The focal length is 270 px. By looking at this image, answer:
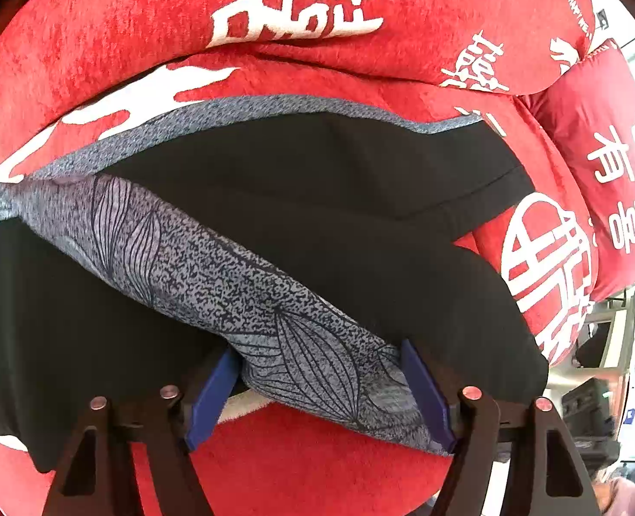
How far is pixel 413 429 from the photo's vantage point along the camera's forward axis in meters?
0.12

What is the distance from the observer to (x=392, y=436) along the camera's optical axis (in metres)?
0.12

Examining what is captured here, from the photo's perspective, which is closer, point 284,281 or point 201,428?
point 201,428

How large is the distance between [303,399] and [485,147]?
1.087 feet

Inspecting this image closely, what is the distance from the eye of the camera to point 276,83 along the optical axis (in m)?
0.20

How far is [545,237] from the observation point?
25.6cm

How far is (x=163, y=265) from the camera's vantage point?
97mm

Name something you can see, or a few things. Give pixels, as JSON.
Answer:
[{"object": "red blanket", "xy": [104, 52]}, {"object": "red cushion", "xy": [613, 168]}, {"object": "grey leaf-print band", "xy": [250, 294]}]

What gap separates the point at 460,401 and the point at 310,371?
6.5cm

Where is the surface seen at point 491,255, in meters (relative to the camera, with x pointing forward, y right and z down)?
(0.236, 0.182, -0.004)

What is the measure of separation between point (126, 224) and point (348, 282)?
111mm

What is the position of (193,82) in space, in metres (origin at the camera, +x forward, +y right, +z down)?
(0.180, -0.110, -0.157)

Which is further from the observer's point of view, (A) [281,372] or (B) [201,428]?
(A) [281,372]

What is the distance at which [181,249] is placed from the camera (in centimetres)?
9.9

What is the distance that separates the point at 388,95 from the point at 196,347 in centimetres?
32.3

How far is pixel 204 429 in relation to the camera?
0.215 feet

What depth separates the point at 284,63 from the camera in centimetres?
21.7

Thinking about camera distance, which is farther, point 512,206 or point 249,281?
point 512,206
